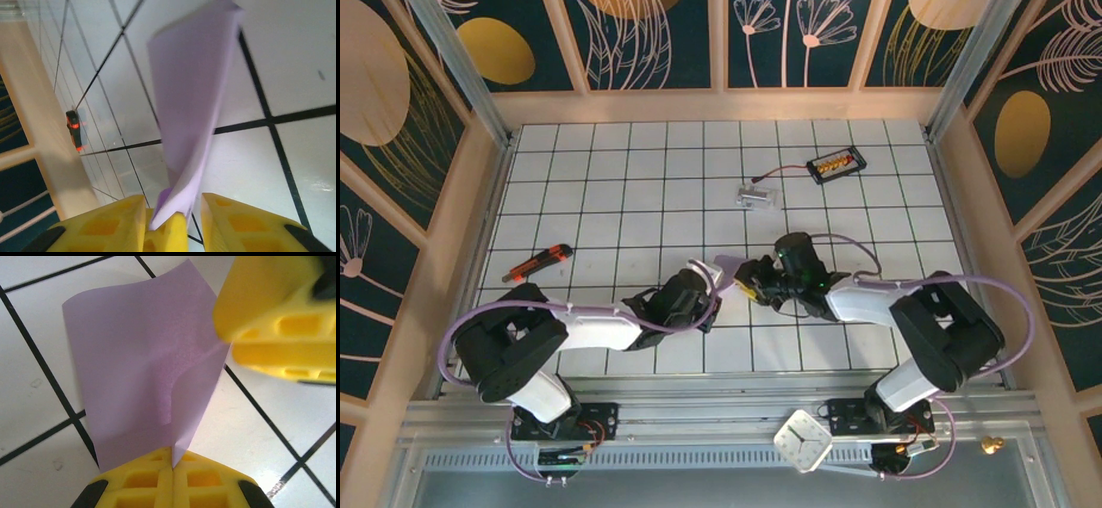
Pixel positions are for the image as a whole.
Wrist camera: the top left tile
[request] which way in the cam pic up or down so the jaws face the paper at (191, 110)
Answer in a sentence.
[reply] To point straight at the paper at (191, 110), the robot's hand shifts in its camera picture up.
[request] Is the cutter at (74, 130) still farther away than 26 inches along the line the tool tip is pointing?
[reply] no
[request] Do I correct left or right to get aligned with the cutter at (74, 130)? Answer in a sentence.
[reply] The side of the gripper that the cutter at (74, 130) is on is the left.
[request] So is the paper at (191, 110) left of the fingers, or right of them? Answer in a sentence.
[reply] Relative to my fingers, the paper at (191, 110) is on my right.
